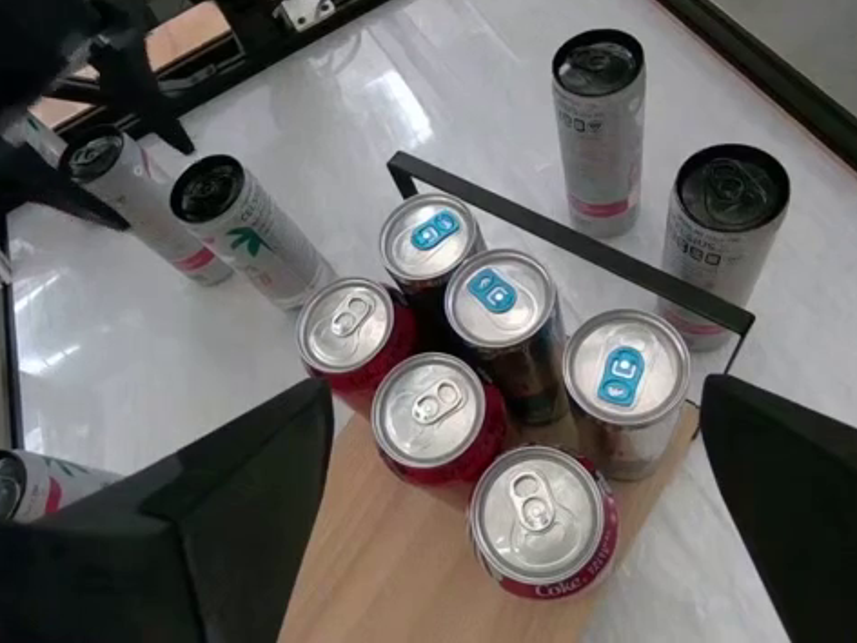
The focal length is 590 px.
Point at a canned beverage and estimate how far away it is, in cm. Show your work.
Position in the image: (541, 514)
Endpoints: (543, 447), (543, 598)
Size in the image = 598 - 447 = 151 px
True size ≈ 5.9 cm
Depth = focal length * true size / size in the image = 590 * 5.9 / 151 = 23.1 cm
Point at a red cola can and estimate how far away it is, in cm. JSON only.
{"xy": [356, 322], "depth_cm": 30.1}
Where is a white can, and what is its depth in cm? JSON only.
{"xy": [106, 162], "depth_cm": 42.7}
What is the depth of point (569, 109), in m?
0.366
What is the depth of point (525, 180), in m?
0.525
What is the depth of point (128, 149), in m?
0.435
